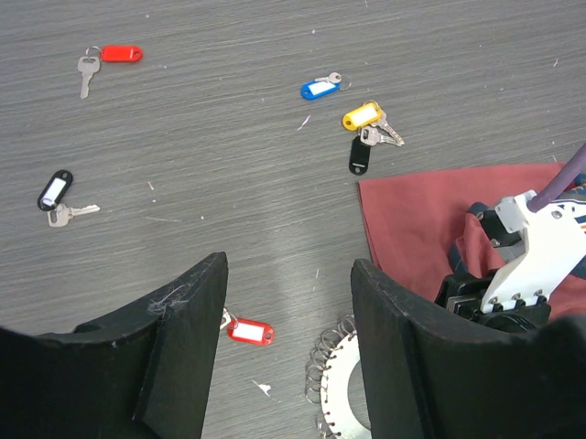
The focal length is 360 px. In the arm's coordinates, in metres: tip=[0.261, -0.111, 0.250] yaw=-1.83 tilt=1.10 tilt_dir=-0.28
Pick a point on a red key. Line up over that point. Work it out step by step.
Red key: at (113, 54)
Where the gripper would land: (275, 285)
Error right in the picture ~ -0.195 m
Error up in the picture ~ 0.260 m
Picture right, in the arm's axes = (cos(yaw), sin(yaw)) = (cos(-1.83), sin(-1.83)) = (-0.256, -0.967)
Picture up, in the arm's axes = (-sin(yaw), cos(yaw)) = (0.967, -0.256)
Move = error right * picture right + error up * picture up = -0.195 * (-0.256, -0.967) + 0.260 * (0.967, -0.256) = (0.301, 0.122) m
Target = tip + move = (0.261, -0.111) + (0.301, 0.122) = (0.562, 0.011) m
Length of the move = sqrt(0.301**2 + 0.122**2) = 0.325 m
Lined up before the move (within 0.02 m)? 0.325 >= 0.02, so no
